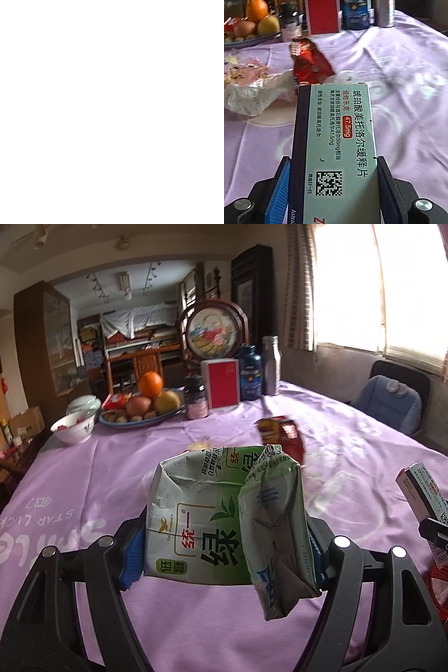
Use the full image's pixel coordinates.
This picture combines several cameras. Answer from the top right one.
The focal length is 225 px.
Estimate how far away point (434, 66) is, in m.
0.421
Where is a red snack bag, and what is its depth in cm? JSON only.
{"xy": [309, 61], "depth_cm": 31.4}
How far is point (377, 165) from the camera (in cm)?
11.0
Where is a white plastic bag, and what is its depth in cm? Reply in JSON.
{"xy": [251, 97], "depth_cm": 34.1}
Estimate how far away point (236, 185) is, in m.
0.216
